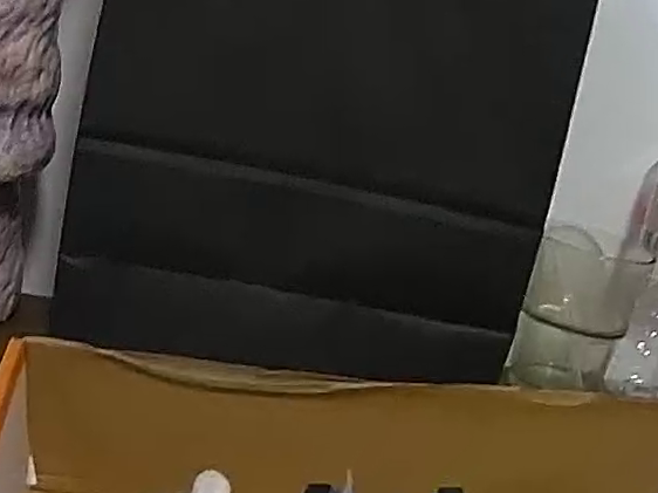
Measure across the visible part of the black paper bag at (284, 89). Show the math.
Real span ≈ 25.0 cm
Edge pixels: (94, 48), (561, 150)
Span in the image = √((561 - 94)² + (150 - 48)²) = 478 px
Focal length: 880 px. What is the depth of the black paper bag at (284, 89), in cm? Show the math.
Depth = focal length · real span / span in the image = 880 · 25.0 / 478 = 46.0 cm
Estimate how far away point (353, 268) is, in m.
0.474
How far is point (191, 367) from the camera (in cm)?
35.2
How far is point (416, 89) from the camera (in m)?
0.449
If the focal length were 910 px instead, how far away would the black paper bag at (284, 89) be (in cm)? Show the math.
Depth = focal length · real span / span in the image = 910 · 25.0 / 478 = 47.6 cm
